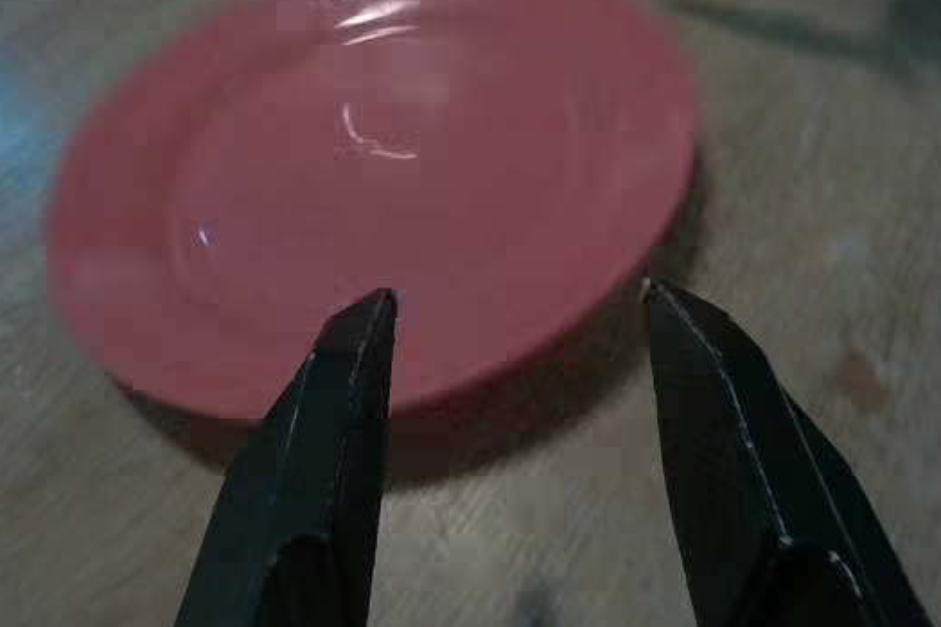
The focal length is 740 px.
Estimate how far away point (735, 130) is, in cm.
22.6
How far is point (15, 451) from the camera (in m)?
0.20
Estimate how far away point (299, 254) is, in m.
0.22
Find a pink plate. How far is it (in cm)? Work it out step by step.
Position in the image: (458, 132)
Endpoints: (52, 198), (690, 167)
Apparent size = √((690 − 52)² + (198 − 167)²) = 639 px
Physical size ≈ 19.8 cm
Depth = focal length × physical size ÷ apparent size = 740 × 19.8 ÷ 639 = 22.9 cm
